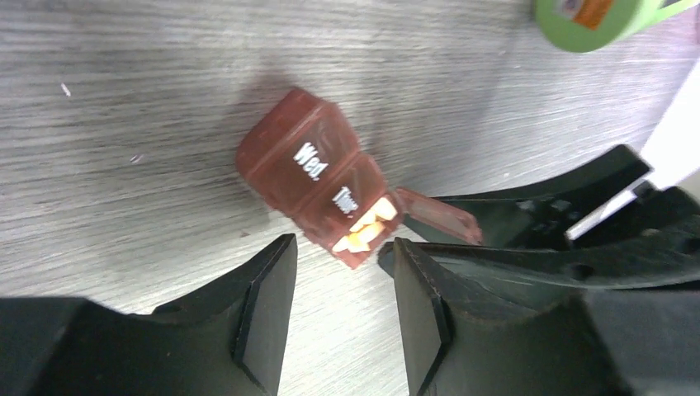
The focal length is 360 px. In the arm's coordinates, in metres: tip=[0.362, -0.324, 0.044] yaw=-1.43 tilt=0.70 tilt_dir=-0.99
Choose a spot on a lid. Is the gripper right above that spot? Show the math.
Lid: pixel (431, 212)
Spot straight below the gripper: (341, 242)
Gap right in the image ≈ 0.044 m
Gap up in the image ≈ 0.003 m
Image right, in the arm's axes = (cos(yaw), sin(yaw)) = (cos(-1.43), sin(-1.43)) = (0.140, -0.990)
Image up, in the arm's axes = (-sin(yaw), cos(yaw)) = (0.990, 0.140)
Move = gap right · image right + gap up · image up = 0.044 · (0.140, -0.990) + 0.003 · (0.990, 0.140) = (0.009, -0.043) m
Goal = tip + move = (0.362, -0.324) + (0.009, -0.043) = (0.371, -0.367) m
Length of the move = √(0.009² + (-0.043)²) = 0.044 m
Lined up (within 0.02 m)? 0.044 ≥ 0.02, so no
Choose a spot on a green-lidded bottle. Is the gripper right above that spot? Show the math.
Green-lidded bottle: pixel (582, 24)
Spot straight below the gripper: (341, 242)
Gap right in the image ≈ 0.145 m
Gap up in the image ≈ 0.072 m
Image right, in the arm's axes = (cos(yaw), sin(yaw)) = (cos(-1.43), sin(-1.43)) = (0.140, -0.990)
Image up, in the arm's axes = (-sin(yaw), cos(yaw)) = (0.990, 0.140)
Move = gap right · image right + gap up · image up = 0.145 · (0.140, -0.990) + 0.072 · (0.990, 0.140) = (0.092, -0.133) m
Goal = tip + move = (0.362, -0.324) + (0.092, -0.133) = (0.454, -0.457) m
Length of the move = √(0.092² + (-0.133)²) = 0.162 m
Lined up (within 0.02 m)? 0.162 ≥ 0.02, so no
